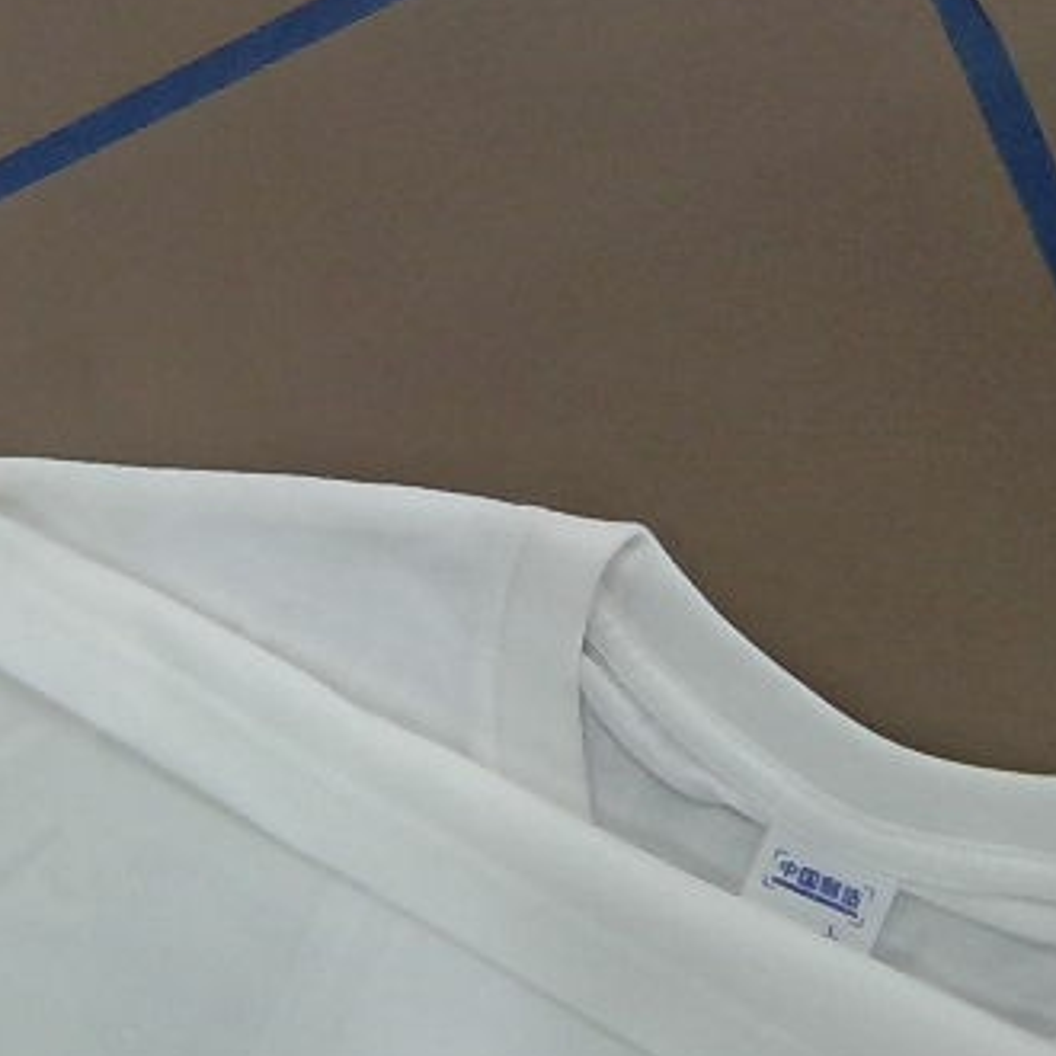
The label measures 1.8 centimetres across.
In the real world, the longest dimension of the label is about 3.0 centimetres.
